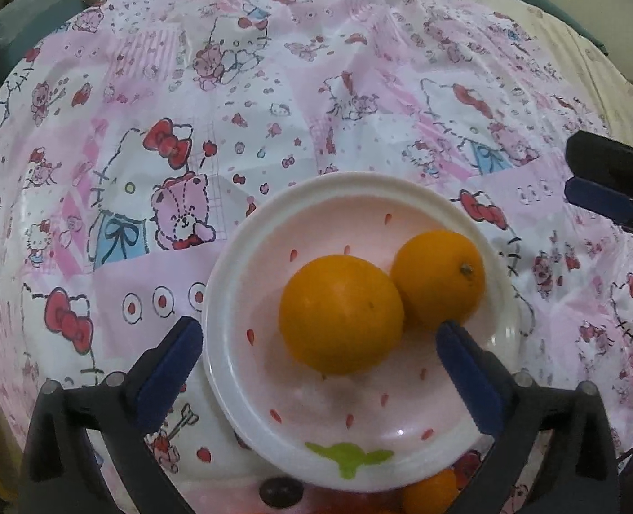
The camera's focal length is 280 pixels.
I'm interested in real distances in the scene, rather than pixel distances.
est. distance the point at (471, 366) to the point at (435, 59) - 36.0 centimeters.
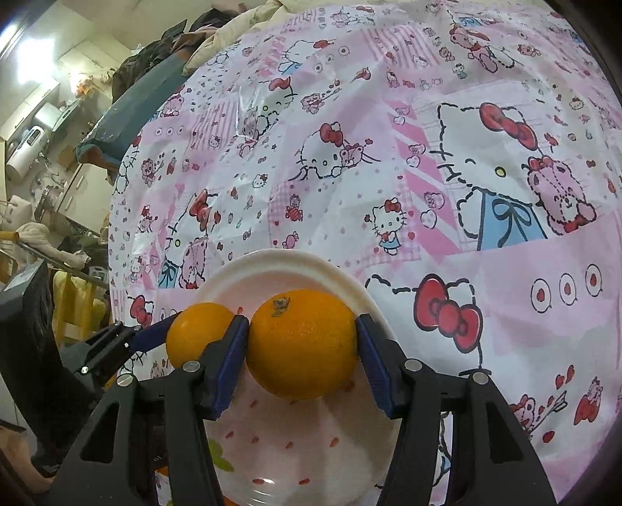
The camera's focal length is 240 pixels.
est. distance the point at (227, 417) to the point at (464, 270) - 20.5 centimeters.
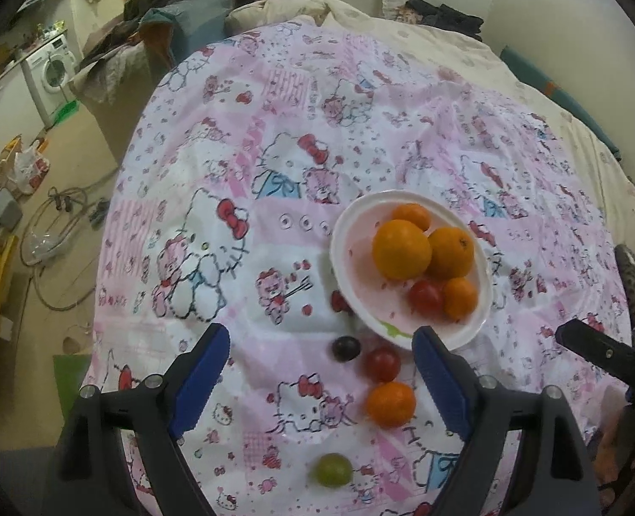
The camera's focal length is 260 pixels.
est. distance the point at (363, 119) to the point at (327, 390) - 39.5 centimeters.
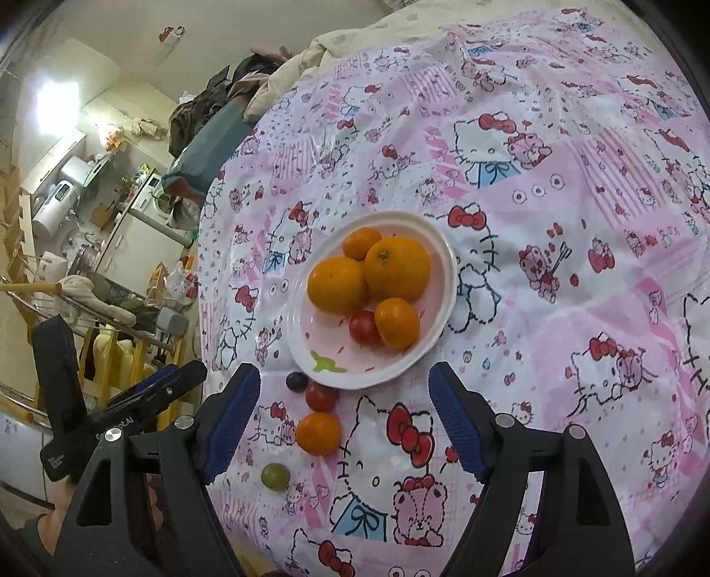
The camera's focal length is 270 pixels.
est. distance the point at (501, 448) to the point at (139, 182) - 330.8 centimeters.
